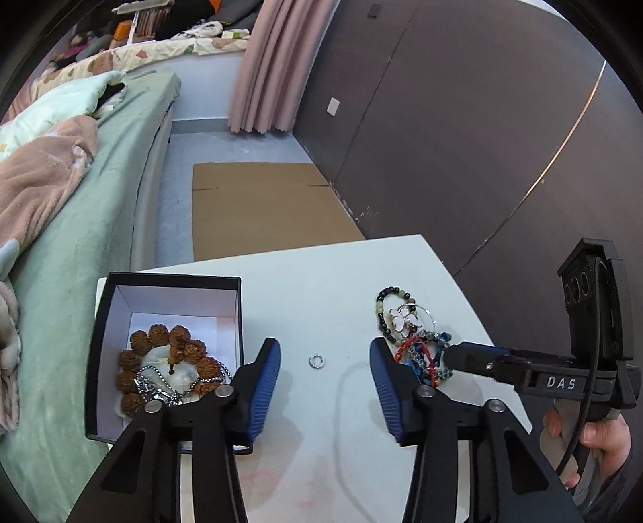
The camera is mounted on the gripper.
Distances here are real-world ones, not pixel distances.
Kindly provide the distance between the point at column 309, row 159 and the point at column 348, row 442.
Around 145.4 cm, point to point.
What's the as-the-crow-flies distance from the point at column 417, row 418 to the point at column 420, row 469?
2.2 cm or so.
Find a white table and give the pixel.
column 321, row 281
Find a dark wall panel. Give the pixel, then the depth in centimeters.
column 462, row 141, 56.1 cm
